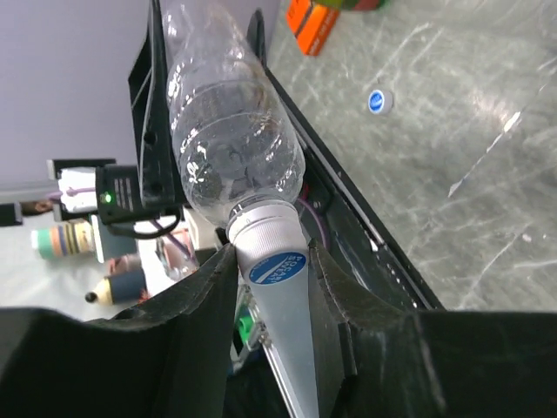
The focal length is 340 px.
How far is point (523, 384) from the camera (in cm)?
2.9
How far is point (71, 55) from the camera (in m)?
0.612
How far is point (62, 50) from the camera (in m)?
0.601
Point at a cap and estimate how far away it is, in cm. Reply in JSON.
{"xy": [265, 234], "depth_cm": 14.2}
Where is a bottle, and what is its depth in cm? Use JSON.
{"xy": [238, 154], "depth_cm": 15.7}
